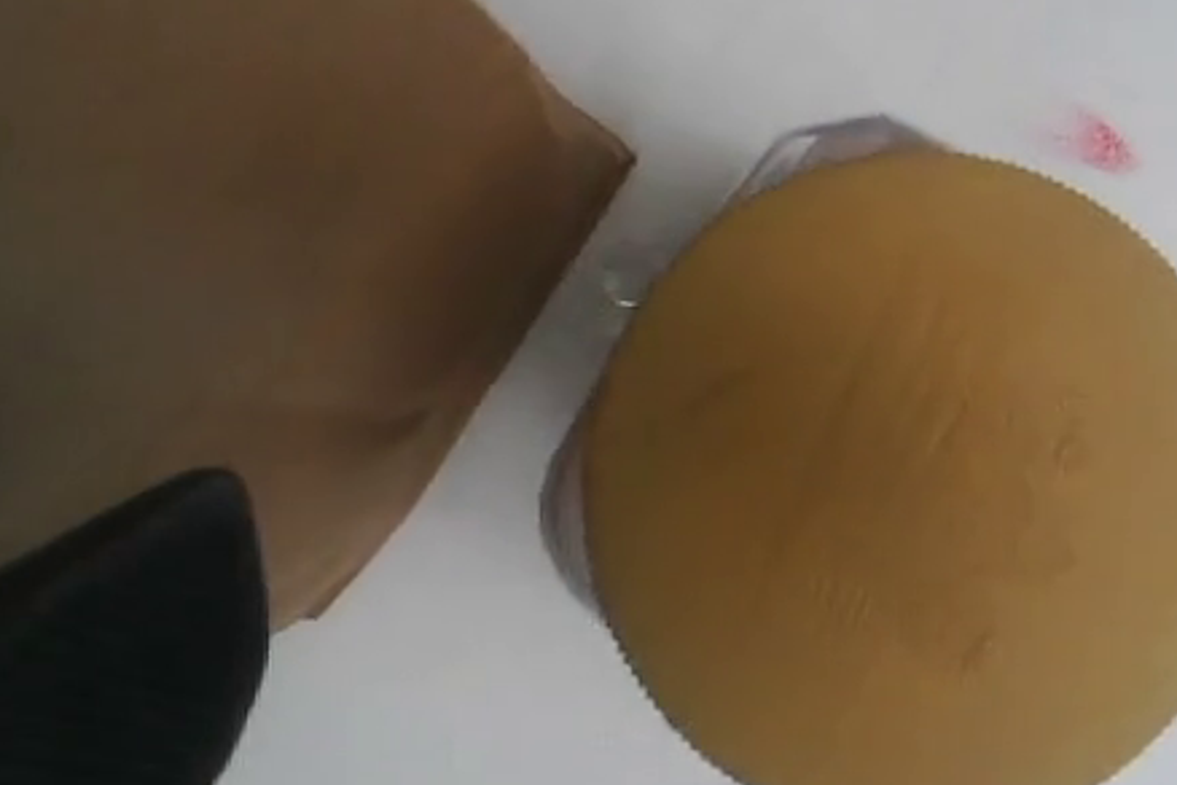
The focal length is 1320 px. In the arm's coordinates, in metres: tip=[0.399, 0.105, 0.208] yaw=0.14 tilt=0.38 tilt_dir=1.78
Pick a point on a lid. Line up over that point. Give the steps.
Lid: pixel (923, 485)
Spot straight below the gripper: (798, 524)
Gap right in the image: about 0.017 m
Gap up in the image: about 0.006 m
Image right, in the arm's axes = (cos(yaw), sin(yaw)) = (cos(0.14), sin(0.14)) = (0.990, 0.140)
Image up, in the arm's axes = (-sin(yaw), cos(yaw)) = (-0.140, 0.990)
Move = gap right * image right + gap up * image up = 0.017 * (0.990, 0.140) + 0.006 * (-0.140, 0.990) = (0.016, 0.008) m
Target = tip + move = (0.399, 0.105) + (0.016, 0.008) = (0.415, 0.113) m
Distance to move = sqrt(0.016^2 + 0.008^2) = 0.018 m
Lined up before the move (within 0.02 m)? 0.018 < 0.02, so yes
